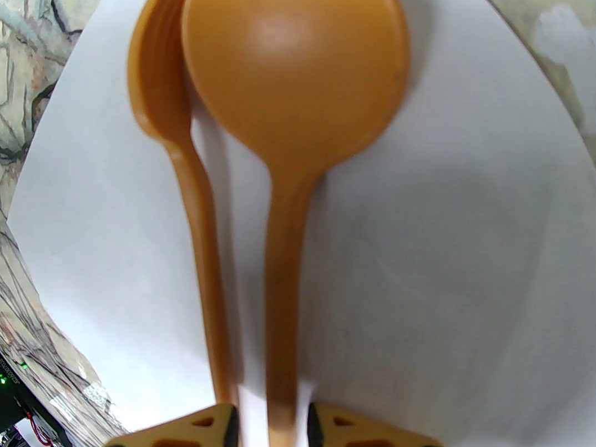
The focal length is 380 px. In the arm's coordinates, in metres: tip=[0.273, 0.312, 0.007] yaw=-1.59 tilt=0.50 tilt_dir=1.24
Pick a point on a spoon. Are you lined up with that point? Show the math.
Spoon: pixel (297, 41)
Going straight down, the gripper lands at: (284, 390)
Gap right in the picture ~ 0.006 m
Gap up in the picture ~ 0.082 m
Picture right, in the arm's axes = (cos(yaw), sin(yaw)) = (cos(-1.59), sin(-1.59)) = (-0.019, -1.000)
Picture up, in the arm's axes = (-sin(yaw), cos(yaw)) = (1.000, -0.019)
Move = gap right * picture right + gap up * picture up = 0.006 * (-0.019, -1.000) + 0.082 * (1.000, -0.019) = (0.082, -0.008) m
New position = tip + move = (0.273, 0.312) + (0.082, -0.008) = (0.355, 0.304) m
Length of the move = sqrt(0.082**2 + (-0.008)**2) = 0.082 m
Lined up (within 0.02 m)? 0.082 >= 0.02, so no
